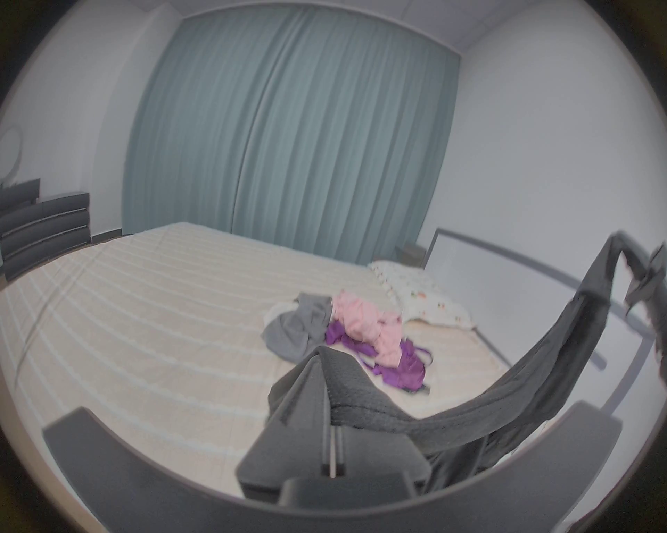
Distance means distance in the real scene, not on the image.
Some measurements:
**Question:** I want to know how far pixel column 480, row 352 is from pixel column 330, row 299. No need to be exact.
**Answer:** 0.71 metres

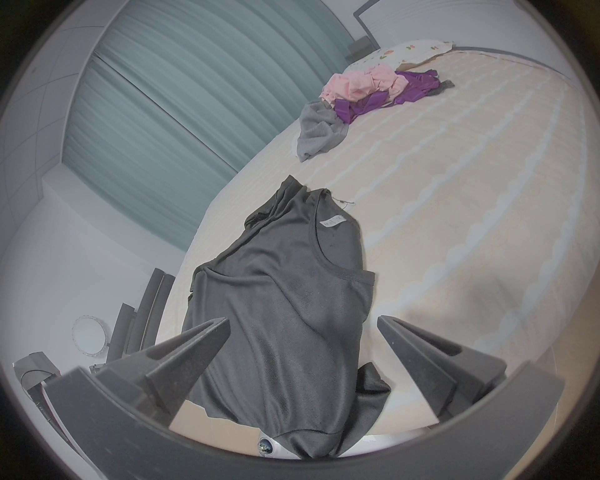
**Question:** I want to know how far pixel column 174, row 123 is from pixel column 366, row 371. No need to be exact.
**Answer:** 2.01 metres

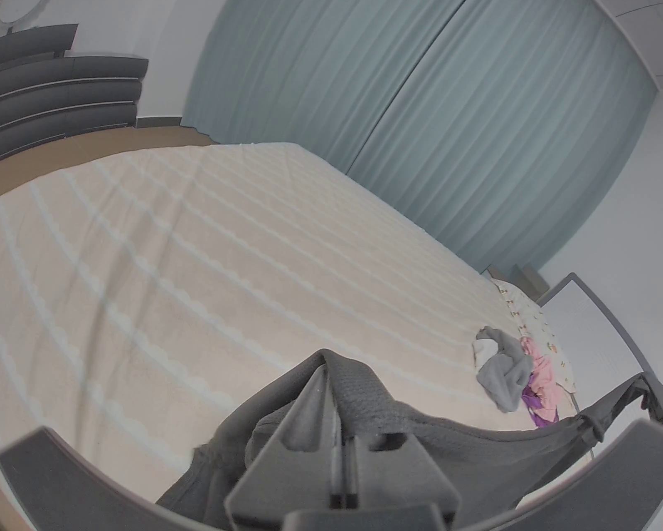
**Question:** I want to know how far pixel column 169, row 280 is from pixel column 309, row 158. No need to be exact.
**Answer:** 0.95 metres

